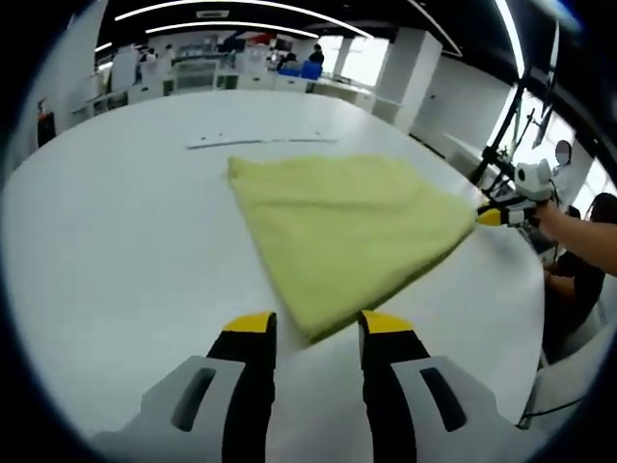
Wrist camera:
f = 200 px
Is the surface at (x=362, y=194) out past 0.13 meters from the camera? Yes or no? yes
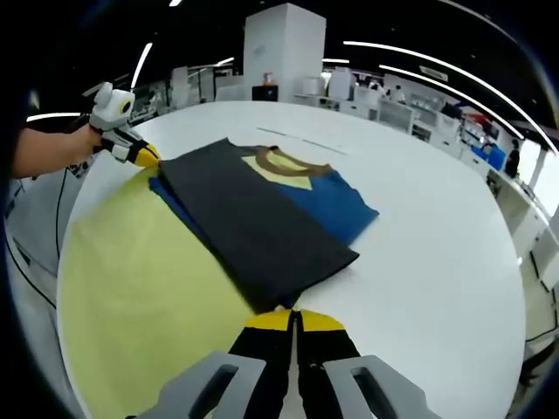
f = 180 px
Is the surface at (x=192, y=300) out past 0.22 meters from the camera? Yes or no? no
